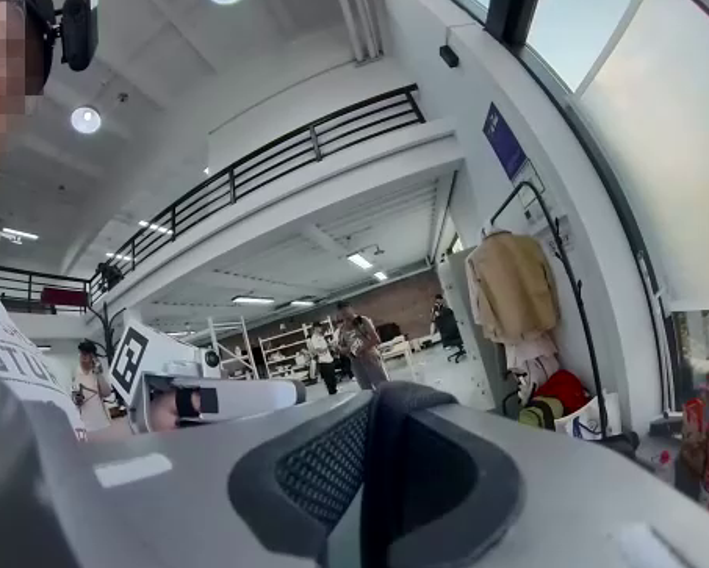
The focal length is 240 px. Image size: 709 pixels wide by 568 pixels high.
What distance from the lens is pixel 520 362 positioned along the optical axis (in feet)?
4.689

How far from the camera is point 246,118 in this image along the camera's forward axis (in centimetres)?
343.5

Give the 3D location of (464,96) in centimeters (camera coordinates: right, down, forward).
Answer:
(82.9, -151.7, 145.5)

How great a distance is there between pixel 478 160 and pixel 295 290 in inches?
215.60

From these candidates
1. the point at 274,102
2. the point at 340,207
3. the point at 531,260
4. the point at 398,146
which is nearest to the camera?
the point at 531,260

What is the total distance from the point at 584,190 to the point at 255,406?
1488 mm

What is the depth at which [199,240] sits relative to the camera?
286.4 centimetres

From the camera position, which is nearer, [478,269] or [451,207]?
[478,269]

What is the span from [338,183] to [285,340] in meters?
5.515

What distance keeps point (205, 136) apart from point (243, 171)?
5.432 ft

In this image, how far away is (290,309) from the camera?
21.925ft

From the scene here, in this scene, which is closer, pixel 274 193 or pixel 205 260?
pixel 274 193

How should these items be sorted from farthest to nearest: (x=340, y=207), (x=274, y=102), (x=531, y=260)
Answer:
(x=274, y=102) > (x=340, y=207) > (x=531, y=260)

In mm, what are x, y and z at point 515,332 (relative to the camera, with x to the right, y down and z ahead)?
(1067, 335, 1345)

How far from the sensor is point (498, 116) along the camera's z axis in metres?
1.139

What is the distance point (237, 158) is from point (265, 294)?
10.806 feet

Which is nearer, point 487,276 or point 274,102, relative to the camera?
point 487,276

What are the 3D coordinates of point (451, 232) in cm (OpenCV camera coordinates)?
(181.6, -98.3, 415.1)

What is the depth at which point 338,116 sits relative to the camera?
2740 mm

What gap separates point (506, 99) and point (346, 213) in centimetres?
251.7

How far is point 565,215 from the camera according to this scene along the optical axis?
91.3 centimetres

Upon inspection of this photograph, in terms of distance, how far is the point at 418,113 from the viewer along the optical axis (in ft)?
7.933

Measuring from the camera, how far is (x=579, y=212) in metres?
0.813
